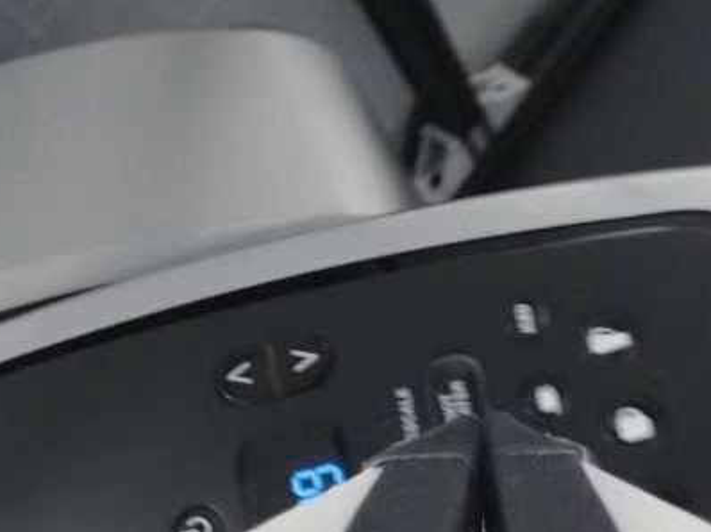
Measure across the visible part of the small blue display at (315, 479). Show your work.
True size ~ 1.0 cm
Edge pixels: (290, 488), (346, 469)
Size in the image = sqrt((346 - 290)**2 + (488 - 469)**2) = 59 px
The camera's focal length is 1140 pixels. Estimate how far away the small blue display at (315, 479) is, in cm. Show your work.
Depth = focal length * true size / size in the image = 1140 * 1.0 / 59 = 19.3 cm
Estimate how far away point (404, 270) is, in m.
0.205
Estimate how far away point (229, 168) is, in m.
0.230
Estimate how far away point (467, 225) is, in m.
0.208
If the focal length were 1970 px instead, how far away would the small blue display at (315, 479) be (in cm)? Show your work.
Depth = focal length * true size / size in the image = 1970 * 1.0 / 59 = 33.4 cm
